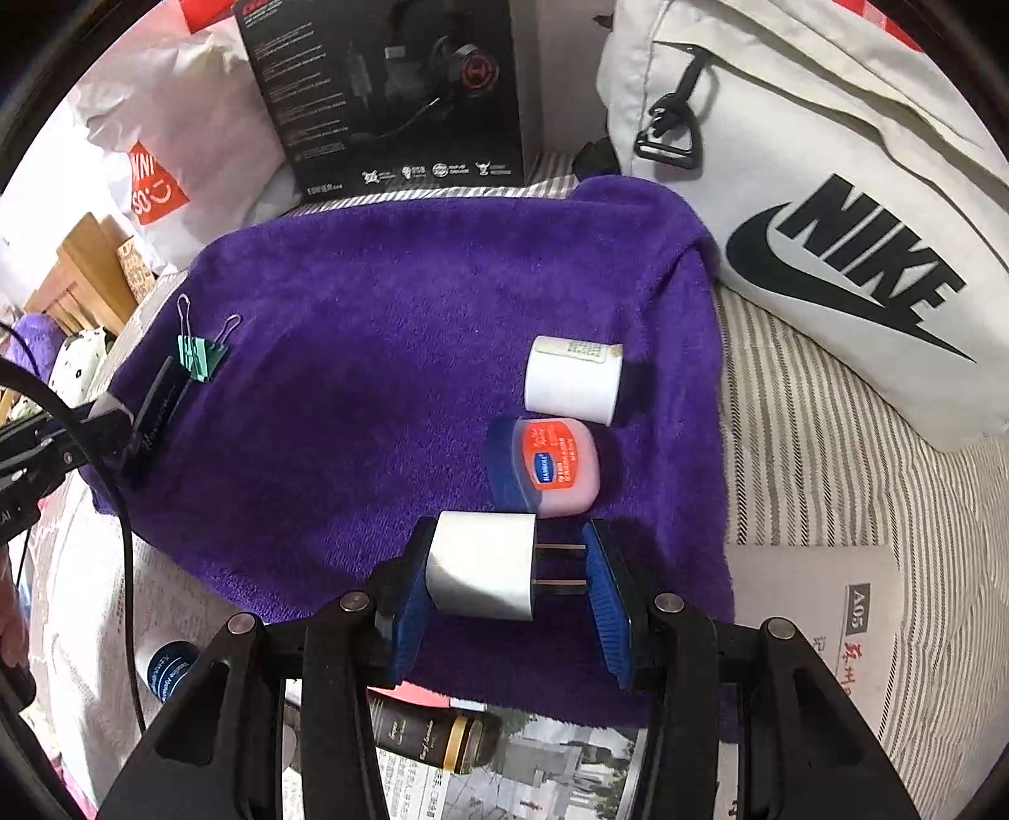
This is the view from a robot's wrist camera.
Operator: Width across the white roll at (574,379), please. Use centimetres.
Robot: 3.2 centimetres
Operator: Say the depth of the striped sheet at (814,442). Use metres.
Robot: 0.140 metres
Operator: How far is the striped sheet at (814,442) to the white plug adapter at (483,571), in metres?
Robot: 0.156 metres
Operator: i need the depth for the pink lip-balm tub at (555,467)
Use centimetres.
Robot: 12.0 centimetres
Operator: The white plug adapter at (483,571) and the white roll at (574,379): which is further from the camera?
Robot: The white roll
